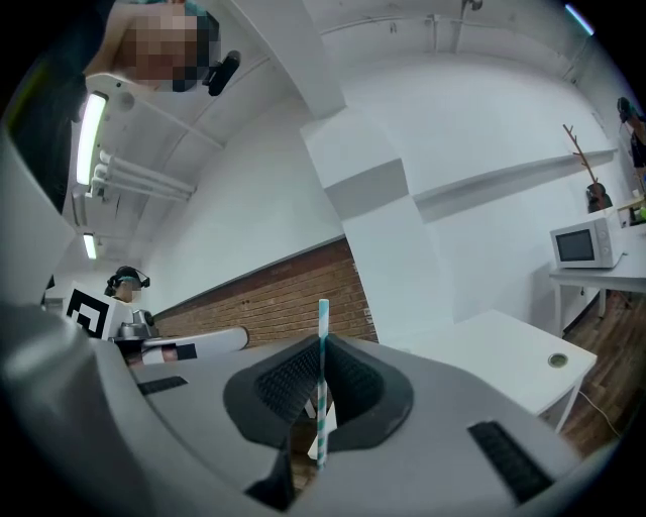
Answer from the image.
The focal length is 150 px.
Q: What depth does the camera see the spot at (x=444, y=306) at (millimeters)?
A: As far as I can tell, the spot at (x=444, y=306) is 630 millimeters from the camera.
Q: What's the depth of the spot at (x=287, y=187) in this frame (millimeters)?
A: The estimated depth of the spot at (x=287, y=187) from the camera is 1060 millimeters.
Q: distance camera the spot at (x=385, y=254)
Measure in millimeters.
A: The estimated depth of the spot at (x=385, y=254) from the camera is 758 millimeters.
Q: how far the spot at (x=385, y=254) from the spot at (x=349, y=164)
Measure in millimeters.
A: The segment joining the spot at (x=385, y=254) and the spot at (x=349, y=164) has a length of 498 millimeters.
Q: Work out how far the spot at (x=241, y=261) is from the camera's viewpoint. Measure in millimeters.
A: From the lens, the spot at (x=241, y=261) is about 1163 millimeters away.
